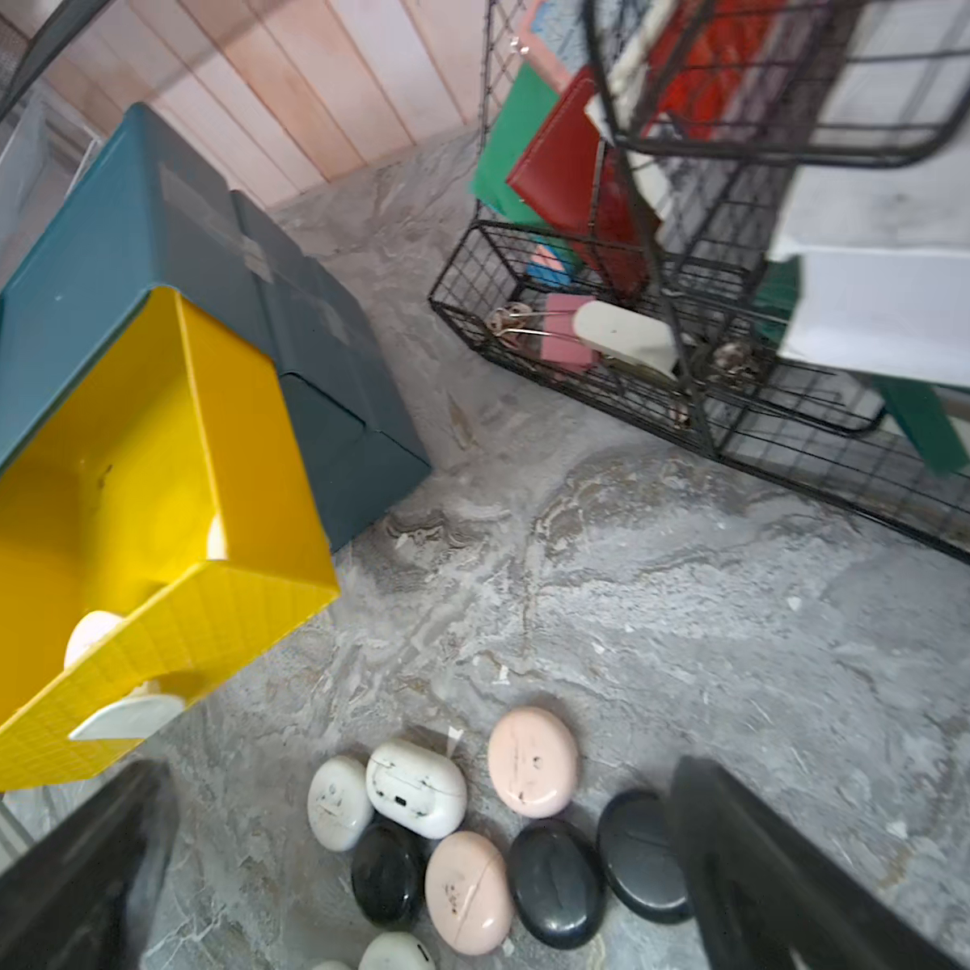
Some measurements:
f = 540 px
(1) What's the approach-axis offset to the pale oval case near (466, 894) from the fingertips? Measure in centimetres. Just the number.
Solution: 10.1
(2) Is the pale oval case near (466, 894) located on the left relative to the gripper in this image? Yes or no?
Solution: No.
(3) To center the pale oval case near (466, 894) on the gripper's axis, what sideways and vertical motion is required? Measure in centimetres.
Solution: right: 2.0, then down: 22.2
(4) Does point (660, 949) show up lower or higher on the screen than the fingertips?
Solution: Lower.
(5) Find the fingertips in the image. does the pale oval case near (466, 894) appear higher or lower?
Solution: Lower.
